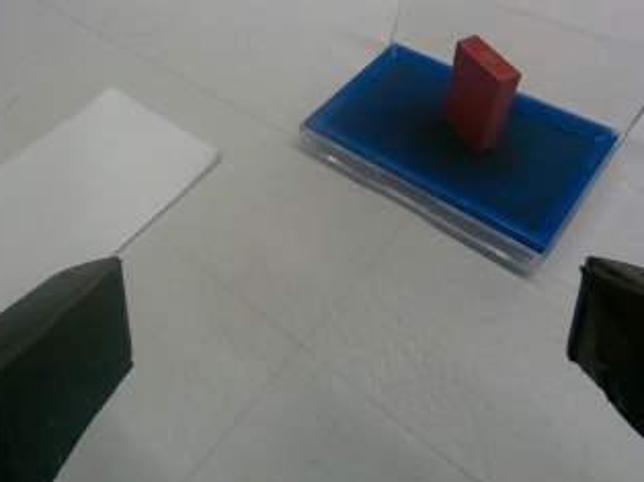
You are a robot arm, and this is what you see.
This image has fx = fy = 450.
How far away from the viewer does the white paper sit? (Unit: centimeters)
24.3
Length of the small red rectangular block? (Unit: centimeters)
4.3
